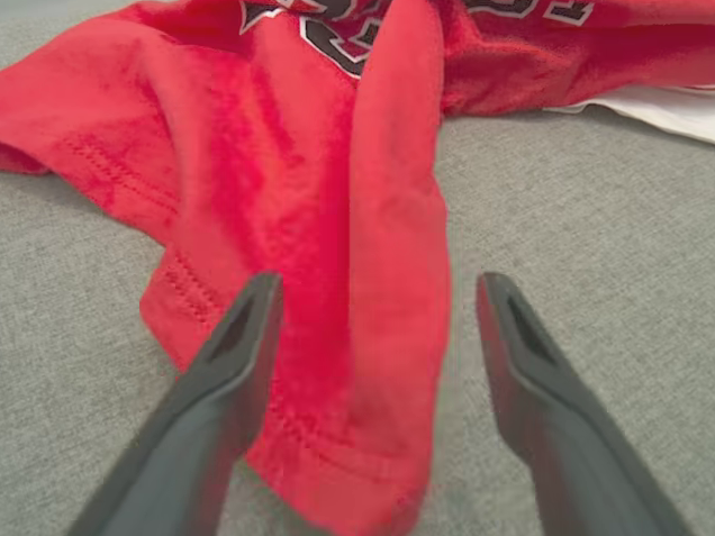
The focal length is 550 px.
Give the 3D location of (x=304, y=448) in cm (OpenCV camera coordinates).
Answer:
(-1.3, 4.3, 13.2)

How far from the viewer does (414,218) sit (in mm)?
155

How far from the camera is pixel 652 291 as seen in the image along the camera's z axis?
7.47 inches

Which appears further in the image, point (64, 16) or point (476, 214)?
point (64, 16)

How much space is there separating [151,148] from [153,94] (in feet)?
0.099

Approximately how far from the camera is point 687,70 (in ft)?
0.785

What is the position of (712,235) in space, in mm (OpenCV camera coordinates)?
(137, -13, 209)

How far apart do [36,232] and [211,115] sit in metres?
0.073

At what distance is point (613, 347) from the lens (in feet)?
0.574

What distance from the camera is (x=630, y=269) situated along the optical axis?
0.639ft

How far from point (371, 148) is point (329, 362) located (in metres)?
0.064

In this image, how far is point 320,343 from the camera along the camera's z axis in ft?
0.491

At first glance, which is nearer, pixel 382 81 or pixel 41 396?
pixel 41 396

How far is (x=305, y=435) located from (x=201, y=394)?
6.3 centimetres

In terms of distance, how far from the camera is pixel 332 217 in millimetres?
168

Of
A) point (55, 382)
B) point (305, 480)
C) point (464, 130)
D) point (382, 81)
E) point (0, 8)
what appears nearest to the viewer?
point (305, 480)

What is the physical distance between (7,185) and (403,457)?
17.7cm

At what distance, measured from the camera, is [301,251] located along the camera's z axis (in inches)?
6.40

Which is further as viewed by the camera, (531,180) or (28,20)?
(28,20)

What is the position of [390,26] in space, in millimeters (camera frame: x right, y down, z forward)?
(12, -88, 197)

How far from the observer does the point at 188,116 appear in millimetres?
191

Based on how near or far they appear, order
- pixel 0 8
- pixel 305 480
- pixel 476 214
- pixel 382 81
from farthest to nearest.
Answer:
pixel 0 8 > pixel 476 214 > pixel 382 81 > pixel 305 480

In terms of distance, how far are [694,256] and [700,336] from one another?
0.115 feet
